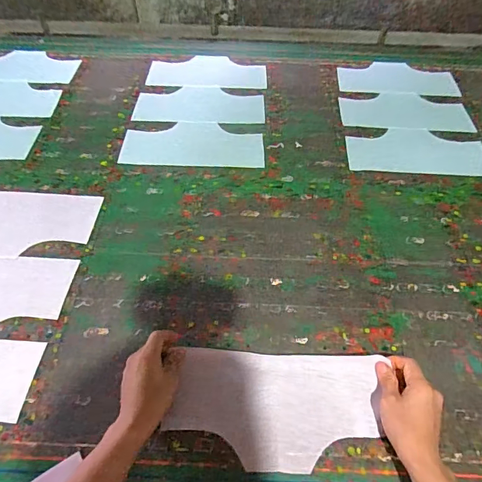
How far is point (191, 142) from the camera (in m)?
0.89
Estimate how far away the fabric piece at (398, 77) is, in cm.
107.4
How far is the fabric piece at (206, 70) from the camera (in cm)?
107.3
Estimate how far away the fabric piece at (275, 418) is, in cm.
54.2
